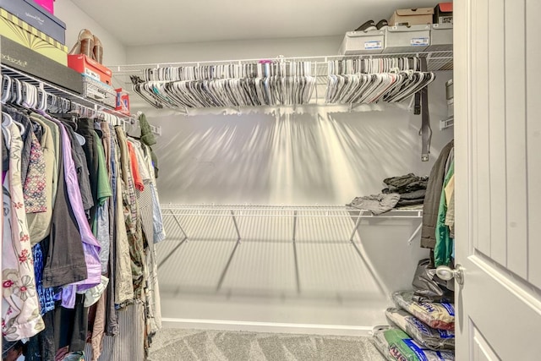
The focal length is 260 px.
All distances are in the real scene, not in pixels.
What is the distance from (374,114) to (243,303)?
1.82 metres

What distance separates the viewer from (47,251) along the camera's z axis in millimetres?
962

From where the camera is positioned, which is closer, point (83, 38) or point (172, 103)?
point (83, 38)

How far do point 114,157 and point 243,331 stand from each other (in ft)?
5.27

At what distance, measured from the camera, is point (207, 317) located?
6.92ft

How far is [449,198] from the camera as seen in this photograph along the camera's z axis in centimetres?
138

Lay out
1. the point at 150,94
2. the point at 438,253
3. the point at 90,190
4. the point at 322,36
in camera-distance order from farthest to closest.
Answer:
the point at 322,36, the point at 150,94, the point at 438,253, the point at 90,190

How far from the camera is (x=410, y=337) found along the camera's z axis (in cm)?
170

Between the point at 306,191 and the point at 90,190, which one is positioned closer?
the point at 90,190

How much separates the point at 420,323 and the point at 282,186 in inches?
50.7

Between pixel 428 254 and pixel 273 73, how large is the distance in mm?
1747

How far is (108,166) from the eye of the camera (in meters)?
1.26

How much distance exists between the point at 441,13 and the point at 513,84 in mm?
1474

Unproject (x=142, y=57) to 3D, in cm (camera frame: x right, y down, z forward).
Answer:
(-106, -102, 214)

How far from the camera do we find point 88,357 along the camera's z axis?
1271 millimetres

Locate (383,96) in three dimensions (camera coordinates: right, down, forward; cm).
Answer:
(80, -59, 183)

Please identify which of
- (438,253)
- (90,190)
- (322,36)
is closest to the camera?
(90,190)

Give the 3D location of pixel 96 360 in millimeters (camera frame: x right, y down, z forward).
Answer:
(-851, 882, 1270)

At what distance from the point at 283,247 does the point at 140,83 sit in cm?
154

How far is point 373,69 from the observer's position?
158 centimetres

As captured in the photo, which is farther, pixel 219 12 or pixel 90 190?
pixel 219 12

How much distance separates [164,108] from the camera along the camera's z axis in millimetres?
2094

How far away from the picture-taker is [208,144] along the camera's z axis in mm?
2102
